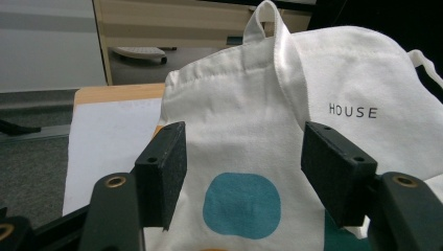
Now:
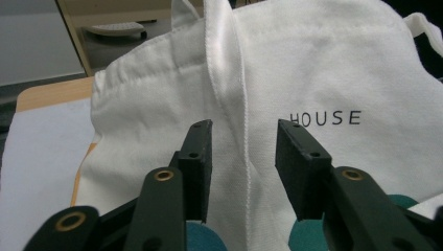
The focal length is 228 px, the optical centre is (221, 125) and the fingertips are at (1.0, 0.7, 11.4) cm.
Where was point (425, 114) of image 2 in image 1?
[423, 114]
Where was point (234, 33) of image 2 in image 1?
[293, 48]
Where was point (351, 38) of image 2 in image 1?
[371, 59]
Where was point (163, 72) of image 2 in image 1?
[232, 72]
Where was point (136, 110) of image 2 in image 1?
[206, 98]
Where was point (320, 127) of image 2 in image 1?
[347, 117]
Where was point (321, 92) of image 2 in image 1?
[349, 93]
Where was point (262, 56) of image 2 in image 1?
[312, 64]
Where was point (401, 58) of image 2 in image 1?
[405, 75]
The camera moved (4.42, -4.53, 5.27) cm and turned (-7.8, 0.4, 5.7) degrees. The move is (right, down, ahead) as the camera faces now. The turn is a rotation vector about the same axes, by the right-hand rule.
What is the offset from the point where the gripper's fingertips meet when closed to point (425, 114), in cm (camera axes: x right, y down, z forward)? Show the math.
Match in image 1: (423, 114)
Lens distortion: small
Corrected for the turn = (423, 114) rotated by (7.8, -0.4, -5.7) degrees = (421, 62)
Disparity in y = 62 − 114 = -52 px
Pixels from centre = 62 − 125 = -63 px
Depth = (focal length × move down − pixels from centre × move ahead) / disparity = (228 × (-4.53) − (-63) × 5.27) / (-52) = (-1032.84 − (-332.01)) / (-52) = -700.83 / (-52) = 13.5 cm
Right of the camera = (x − centre x) × depth / focal length = (425 − 221) × 13.5 / 228 = 12.1 cm
Down from the camera = (y − centre y) × depth / focal length = (114 − 125) × 13.5 / 228 = -0.7 cm
Offset = (right, down, depth) − fingertips = (12.1, -0.7, 13.5) − (1.0, 0.7, 11.4) = (11.1, -1.4, 2.1) cm
Between the fingers? no
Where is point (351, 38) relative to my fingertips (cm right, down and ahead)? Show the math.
Match in image 1: (371, 59)
Lens distortion: small
Corrected for the turn = (371, 59) rotated by (7.8, -0.4, -5.7) degrees = (368, 9)
Disparity in y = 9 − 38 = -29 px
Pixels from centre = 9 − 125 = -116 px
Depth = (focal length × move down − pixels from centre × move ahead) / disparity = (228 × (-4.53) − (-116) × 5.27) / (-29) = (-1032.84 − (-611.32)) / (-29) = -421.52 / (-29) = 14.5 cm
Right of the camera = (x − centre x) × depth / focal length = (351 − 221) × 14.5 / 228 = 8.3 cm
Down from the camera = (y − centre y) × depth / focal length = (38 − 125) × 14.5 / 228 = -5.5 cm
Offset = (right, down, depth) − fingertips = (8.3, -5.5, 14.5) − (1.0, 0.7, 11.4) = (7.3, -6.2, 3.1) cm
Between the fingers? no
